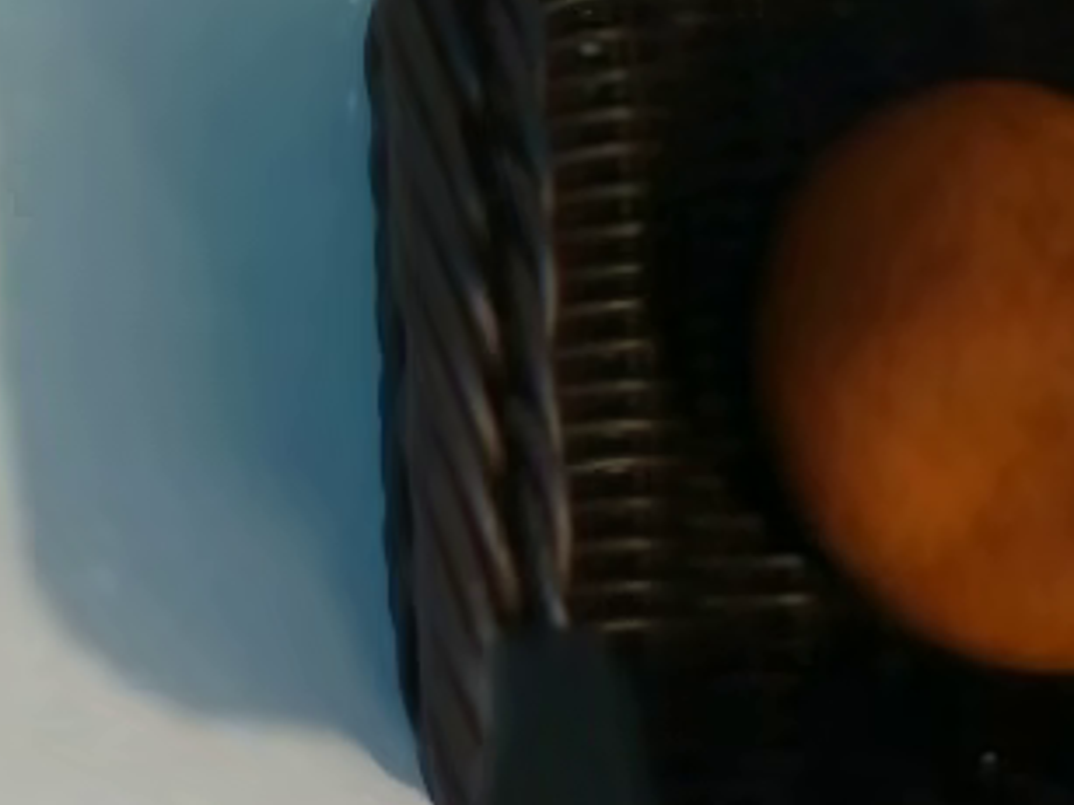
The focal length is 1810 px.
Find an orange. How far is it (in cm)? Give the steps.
Position in the image: (1051, 376)
Endpoints: (1068, 96), (1068, 670)
Span in the image = 670 - 96 = 574 px
Actual span ≈ 7.8 cm
Distance = focal length · actual span / span in the image = 1810 · 7.8 / 574 = 24.6 cm
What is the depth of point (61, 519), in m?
0.26
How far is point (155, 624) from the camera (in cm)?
26.5
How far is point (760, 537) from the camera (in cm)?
28.2
